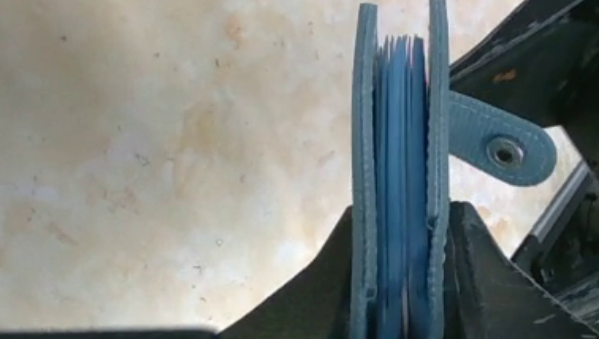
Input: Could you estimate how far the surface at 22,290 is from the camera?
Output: Estimated at 23.0 centimetres.
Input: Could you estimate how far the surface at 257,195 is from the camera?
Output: Estimated at 30.0 centimetres.
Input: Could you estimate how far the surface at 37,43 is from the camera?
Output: Estimated at 23.8 centimetres.
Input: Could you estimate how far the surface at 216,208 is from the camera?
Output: Estimated at 28.4 centimetres.
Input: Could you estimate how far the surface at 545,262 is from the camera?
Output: Estimated at 47.4 centimetres.
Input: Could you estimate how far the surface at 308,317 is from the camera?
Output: Estimated at 8.8 centimetres.
